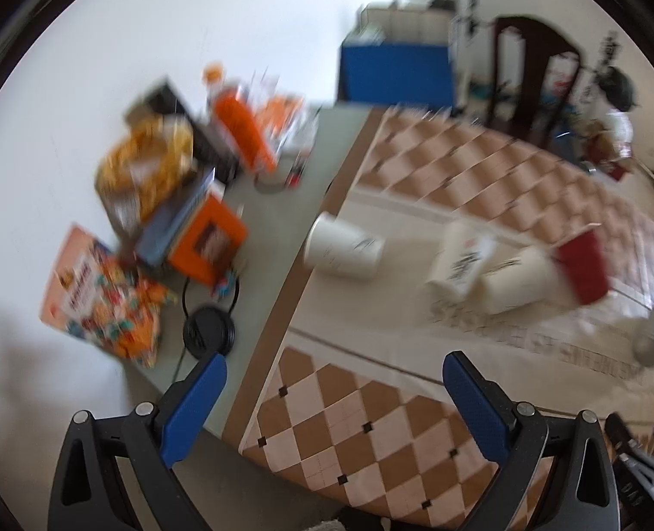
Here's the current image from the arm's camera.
When you look at this photo, can you tell me which of the two, pixel (318, 423) or pixel (417, 265), is positioned farther away from the camera that took it?
Answer: pixel (417, 265)
Now find how far pixel (468, 469) is from pixel (318, 423). (Unit: inches) Number only.
Answer: 9.0
6 inches — is pixel (534, 386) closer than that to the camera?
Answer: no
